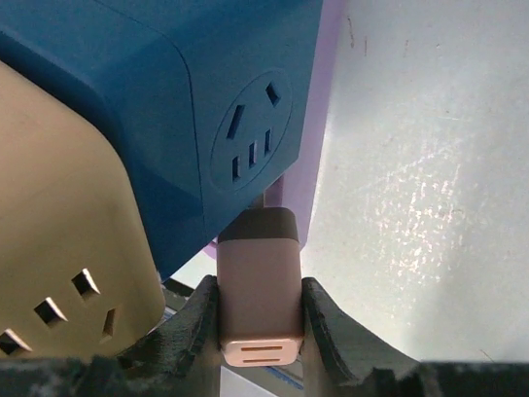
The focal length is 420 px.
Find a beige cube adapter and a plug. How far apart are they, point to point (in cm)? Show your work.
Beige cube adapter: pixel (2, 270), depth ≈ 5.8 cm
Plug: pixel (257, 258), depth ≈ 12.3 cm
Gap in the image plane ≈ 3.5 cm
Depth gap = 12.3 − 5.8 = 6.5 cm
Distance = √(gap in the image plane² + depth gap²) = √(3.5² + 6.5²) = 7.4 cm
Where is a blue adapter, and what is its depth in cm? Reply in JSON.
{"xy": [180, 72], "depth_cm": 7.4}
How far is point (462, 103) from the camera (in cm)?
13.1
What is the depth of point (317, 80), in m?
0.15
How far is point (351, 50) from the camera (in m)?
0.14
